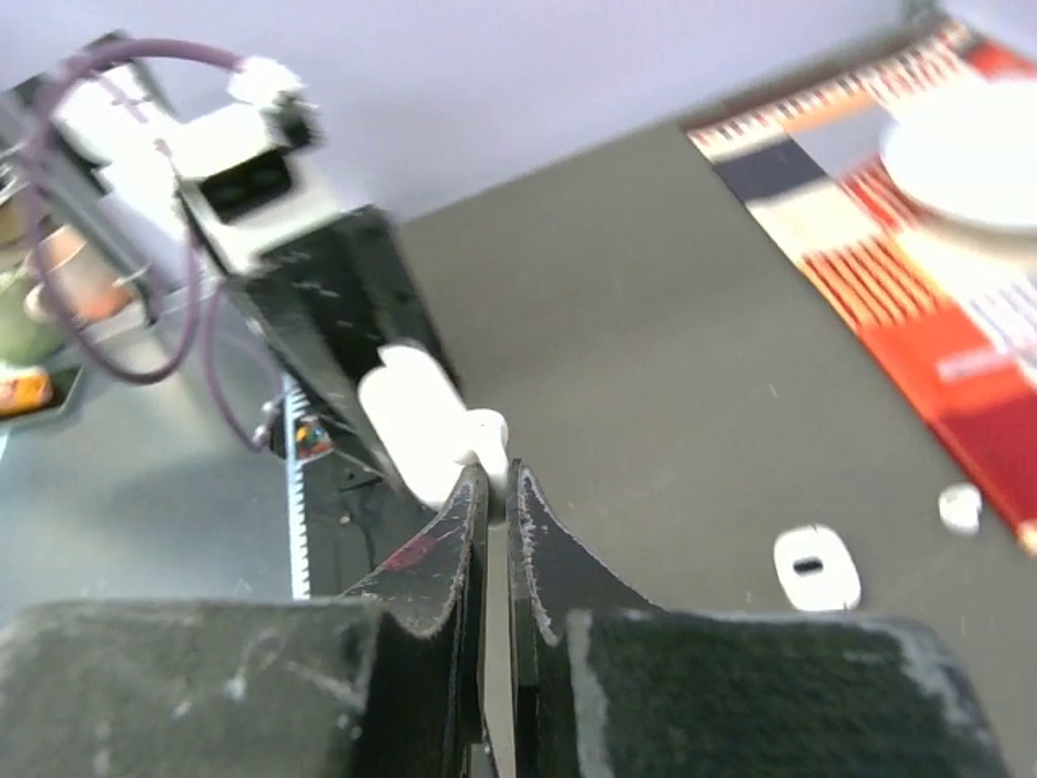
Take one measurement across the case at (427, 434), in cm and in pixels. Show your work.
Actual size ≈ 4.0 cm
Edges: (398, 470), (459, 397)
Size in the image = sqrt((459 - 398)^2 + (470 - 397)^2) = 95 px
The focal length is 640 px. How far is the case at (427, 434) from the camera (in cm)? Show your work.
Distance from the camera = focal length * actual size / size in the image = 640 * 4.0 / 95 = 26.9 cm
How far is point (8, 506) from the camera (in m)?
0.65
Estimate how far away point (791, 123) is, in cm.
68.9
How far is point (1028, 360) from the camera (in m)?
0.46
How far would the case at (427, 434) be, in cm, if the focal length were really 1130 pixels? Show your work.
Distance from the camera = focal length * actual size / size in the image = 1130 * 4.0 / 95 = 47.6 cm
